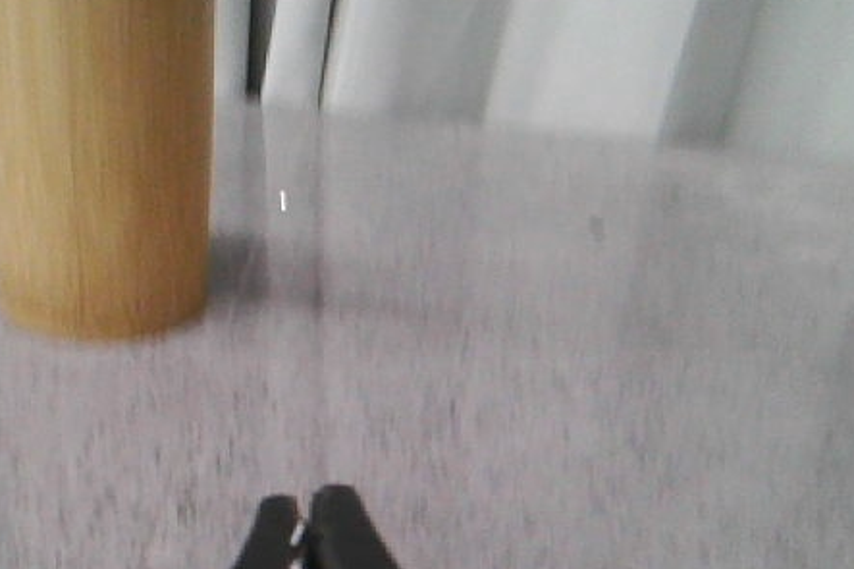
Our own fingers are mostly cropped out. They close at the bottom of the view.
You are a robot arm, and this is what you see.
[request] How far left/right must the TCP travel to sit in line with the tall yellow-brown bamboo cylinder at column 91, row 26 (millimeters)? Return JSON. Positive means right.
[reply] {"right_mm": -67}
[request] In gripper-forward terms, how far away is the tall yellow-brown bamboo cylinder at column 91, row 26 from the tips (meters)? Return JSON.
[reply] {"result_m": 0.197}
